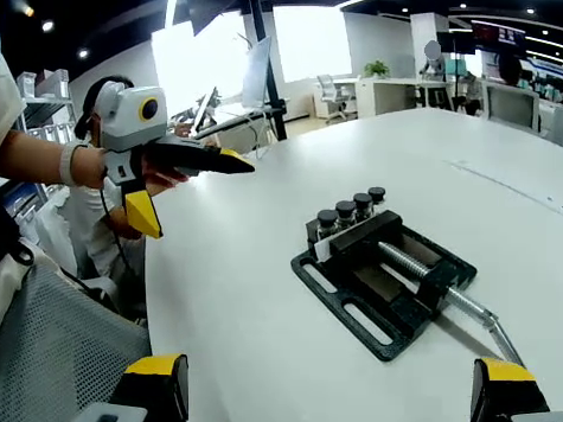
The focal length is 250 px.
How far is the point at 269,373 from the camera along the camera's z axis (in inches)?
6.75

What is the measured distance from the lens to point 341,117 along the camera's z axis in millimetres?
4491

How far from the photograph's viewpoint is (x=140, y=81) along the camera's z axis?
3.553m

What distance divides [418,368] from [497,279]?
0.134m

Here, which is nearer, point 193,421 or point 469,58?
point 193,421

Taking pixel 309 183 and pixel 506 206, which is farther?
pixel 309 183

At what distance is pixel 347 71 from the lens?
473.5 centimetres

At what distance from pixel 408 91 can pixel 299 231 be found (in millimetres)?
4413

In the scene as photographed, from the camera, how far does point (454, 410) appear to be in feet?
0.326

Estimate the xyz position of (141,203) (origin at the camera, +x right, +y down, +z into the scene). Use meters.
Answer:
(-0.116, -0.009, 0.184)

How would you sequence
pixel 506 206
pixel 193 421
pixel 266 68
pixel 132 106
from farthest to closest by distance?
pixel 266 68 > pixel 506 206 > pixel 132 106 > pixel 193 421

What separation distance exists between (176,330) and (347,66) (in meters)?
5.723

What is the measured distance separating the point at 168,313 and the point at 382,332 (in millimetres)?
231

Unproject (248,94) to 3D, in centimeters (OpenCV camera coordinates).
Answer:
(-14.1, -45.2, 89.6)

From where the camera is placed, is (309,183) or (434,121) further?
(434,121)

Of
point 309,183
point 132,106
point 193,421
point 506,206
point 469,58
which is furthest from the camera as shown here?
point 469,58

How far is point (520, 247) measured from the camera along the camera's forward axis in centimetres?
19.9

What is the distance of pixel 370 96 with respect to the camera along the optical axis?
354.9cm

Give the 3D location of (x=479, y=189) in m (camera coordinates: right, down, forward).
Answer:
(0.326, -0.048, 0.324)

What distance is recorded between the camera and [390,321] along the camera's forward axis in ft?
0.572

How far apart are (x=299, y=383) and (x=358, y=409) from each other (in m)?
0.050

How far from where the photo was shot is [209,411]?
0.149 metres

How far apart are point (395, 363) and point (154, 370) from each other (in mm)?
166
